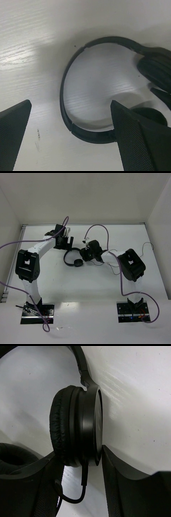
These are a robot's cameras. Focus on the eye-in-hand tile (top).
Q: Distance from the black headphones @ column 61, row 93 to the white tabletop @ column 7, row 42, in centimeters?
A: 10.5
Q: Range to the white tabletop @ column 7, row 42, in centimeters?
A: 18.4
Q: I'd like the distance from the camera to the black headphones @ column 61, row 93. [centimeters]
A: 22.0
Q: The point at column 163, row 39 — depth, in centimeters?
A: 21.8
Q: If I drew a straight line from the point at column 153, row 61 to the point at column 163, row 39, how long would it be, in centimeters?
A: 6.1
Q: How far off is the point at column 79, row 118 from whoever took this picture, in centimeters?
A: 24.2
